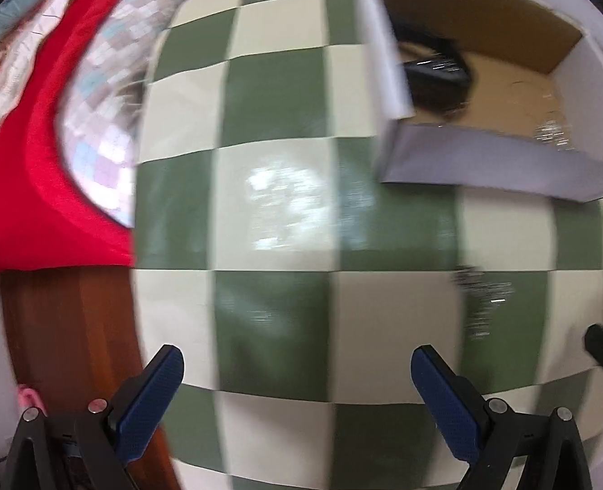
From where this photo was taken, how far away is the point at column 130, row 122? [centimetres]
Close to 20.2 cm.

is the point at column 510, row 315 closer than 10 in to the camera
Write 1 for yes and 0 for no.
1

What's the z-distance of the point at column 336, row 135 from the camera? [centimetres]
Depth: 15.8 cm.

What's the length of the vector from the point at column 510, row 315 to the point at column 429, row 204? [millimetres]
Approximately 87 mm.

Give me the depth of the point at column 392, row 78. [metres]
I'd say 0.083 m.

